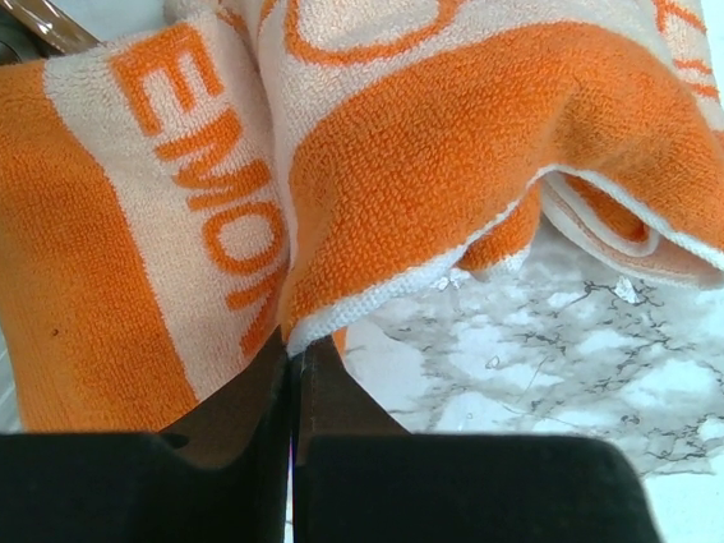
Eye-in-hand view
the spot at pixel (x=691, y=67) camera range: 19.9 cm.
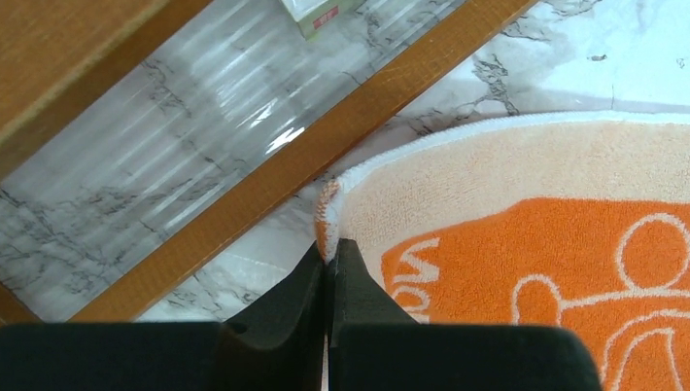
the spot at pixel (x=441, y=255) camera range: 21.9 cm.
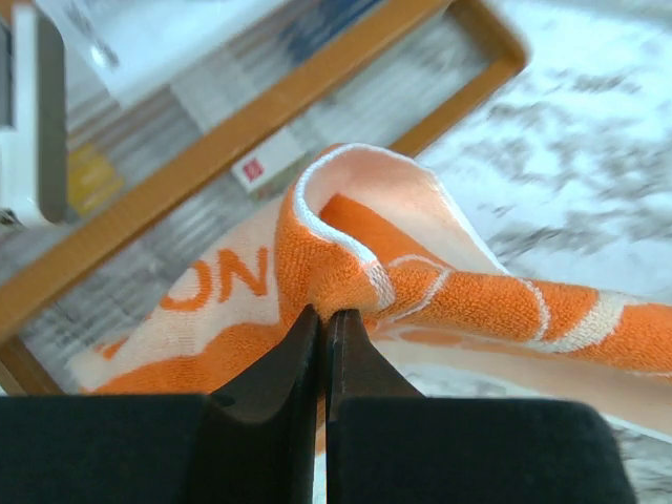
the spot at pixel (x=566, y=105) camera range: 43.4 cm.
